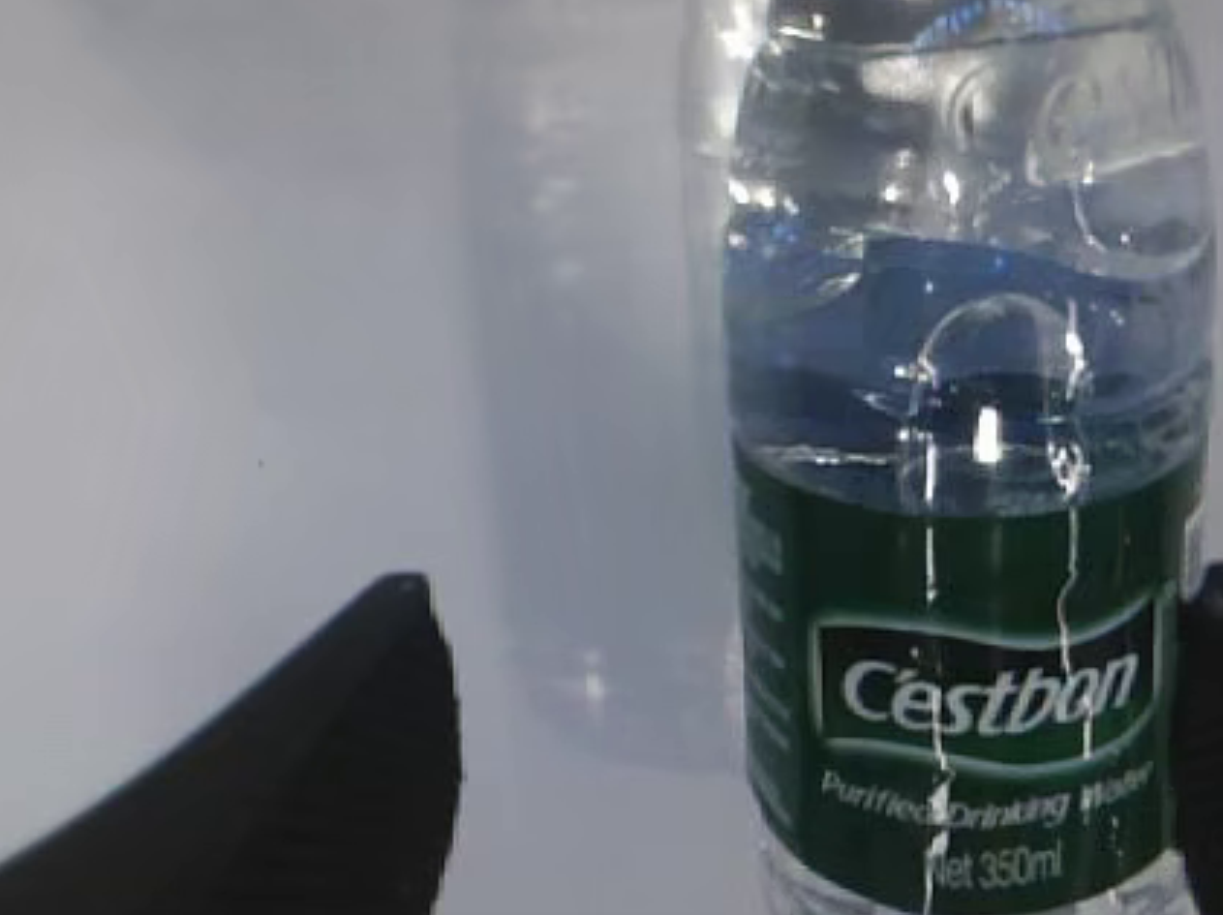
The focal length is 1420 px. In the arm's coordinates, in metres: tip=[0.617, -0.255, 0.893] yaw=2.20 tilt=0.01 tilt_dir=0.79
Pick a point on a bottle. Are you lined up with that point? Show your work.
Bottle: at (963, 538)
Going straight down, the gripper lands at: (803, 389)
Gap right in the image: about 0.018 m
Gap up in the image: about -0.016 m
Image right, in the arm's axes = (cos(yaw), sin(yaw)) = (cos(2.20), sin(2.20)) = (-0.589, 0.808)
Image up, in the arm's axes = (-sin(yaw), cos(yaw)) = (-0.808, -0.589)
Move = gap right * image right + gap up * image up = 0.018 * (-0.589, 0.808) + (-0.016) * (-0.808, -0.589) = (0.002, 0.024) m
Goal = tip + move = (0.617, -0.255) + (0.002, 0.024) = (0.619, -0.231) m
Distance to move = sqrt(0.002^2 + 0.024^2) = 0.024 m
Lined up (within 0.02 m)? 0.024 >= 0.02, so no
